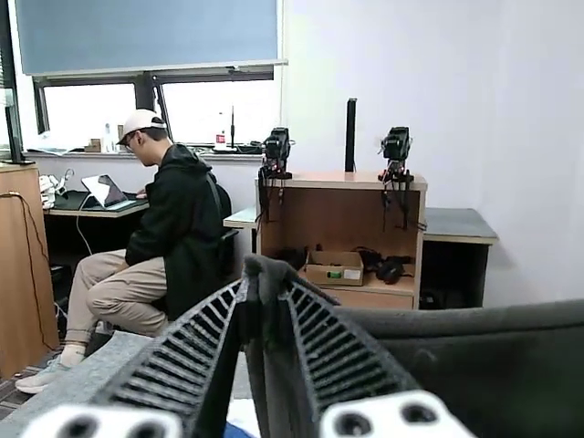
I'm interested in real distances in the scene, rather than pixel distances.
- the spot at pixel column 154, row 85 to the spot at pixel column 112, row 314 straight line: 1.3m.
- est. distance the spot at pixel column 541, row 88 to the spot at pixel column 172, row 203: 1.7m.
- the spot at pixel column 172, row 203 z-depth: 1.8m.
